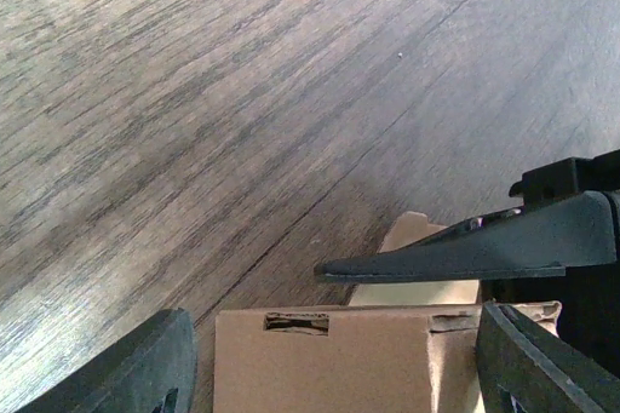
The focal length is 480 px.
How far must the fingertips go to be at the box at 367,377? 0.4 inches
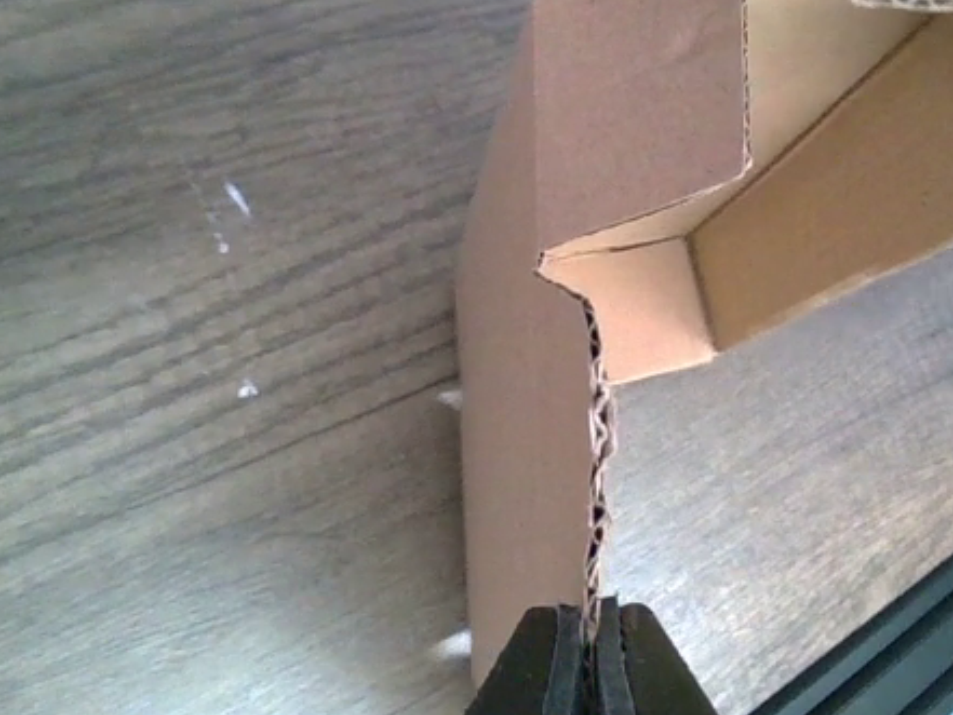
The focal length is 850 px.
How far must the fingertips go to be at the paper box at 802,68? 5.8 inches
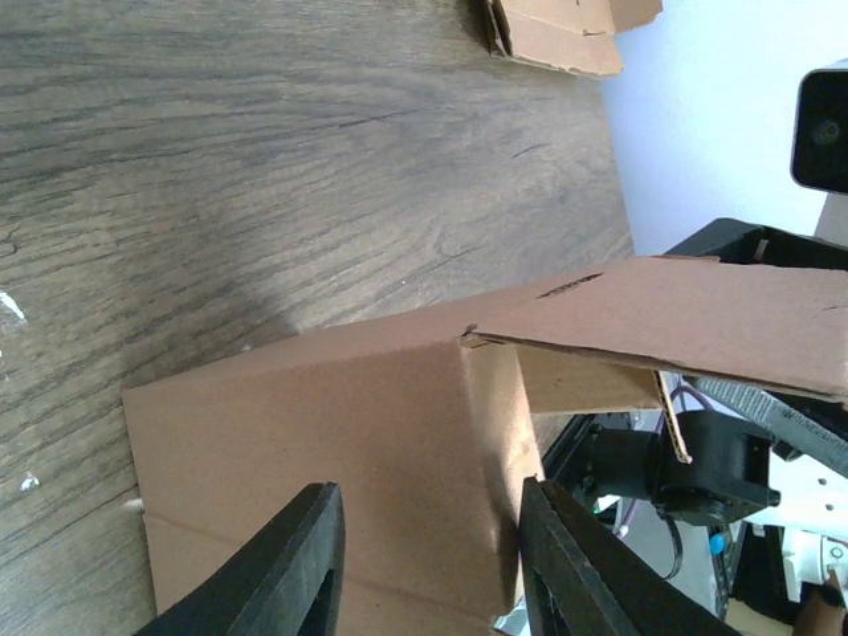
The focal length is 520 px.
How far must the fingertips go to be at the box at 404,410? 0.8 inches
